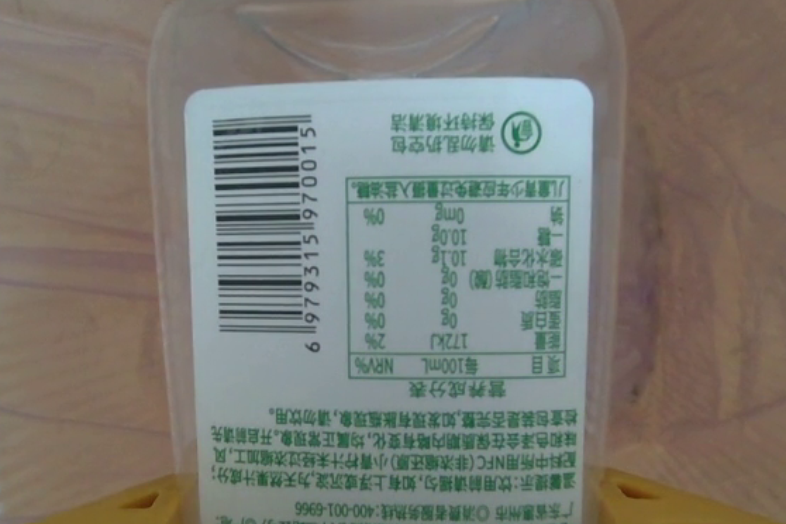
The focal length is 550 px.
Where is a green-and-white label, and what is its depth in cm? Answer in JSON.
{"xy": [392, 230], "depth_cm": 7.0}
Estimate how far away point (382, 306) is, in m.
0.071
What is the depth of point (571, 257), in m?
0.070
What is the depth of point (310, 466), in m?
0.073
